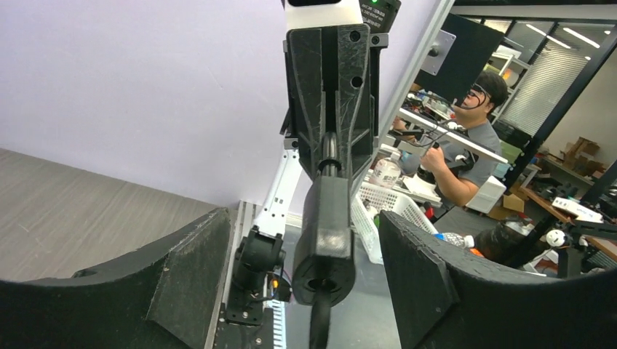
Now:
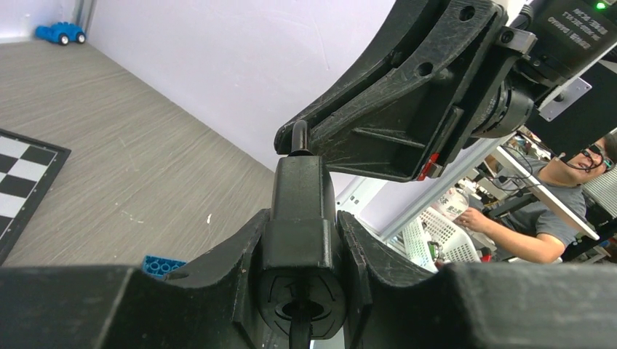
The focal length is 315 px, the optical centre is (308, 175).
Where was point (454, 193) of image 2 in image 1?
[384, 163]
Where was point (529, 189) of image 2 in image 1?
[442, 138]
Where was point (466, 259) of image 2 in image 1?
[413, 217]
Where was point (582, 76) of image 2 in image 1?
[443, 29]
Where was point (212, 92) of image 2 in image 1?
[114, 145]
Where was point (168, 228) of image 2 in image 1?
hidden
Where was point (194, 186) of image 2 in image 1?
[121, 245]
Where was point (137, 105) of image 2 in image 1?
[34, 184]
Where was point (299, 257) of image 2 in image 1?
moved
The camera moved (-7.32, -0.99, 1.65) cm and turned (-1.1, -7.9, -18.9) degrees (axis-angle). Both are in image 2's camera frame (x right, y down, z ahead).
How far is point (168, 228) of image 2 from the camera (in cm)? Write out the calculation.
Same point in image 1: hidden, so can't triangulate
Estimated depth ≈ 55.9 cm
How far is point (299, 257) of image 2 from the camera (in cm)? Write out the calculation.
Same point in image 1: it moved, so can't triangulate
Estimated depth ≈ 8.7 cm
